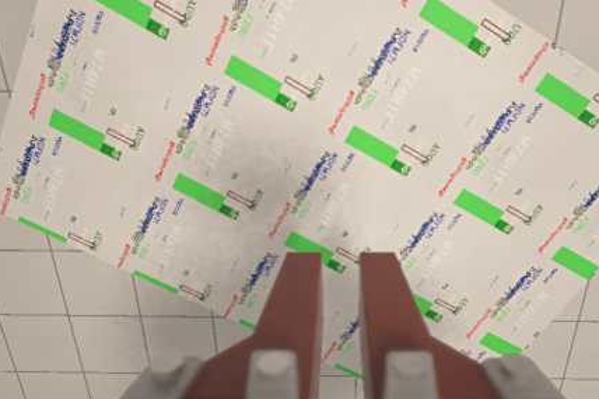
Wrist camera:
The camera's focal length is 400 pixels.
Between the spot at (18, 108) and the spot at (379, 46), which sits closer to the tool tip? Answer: the spot at (379, 46)
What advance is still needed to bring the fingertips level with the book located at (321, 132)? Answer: 7 cm
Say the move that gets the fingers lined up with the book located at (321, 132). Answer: left by 1 cm; up by 3 cm
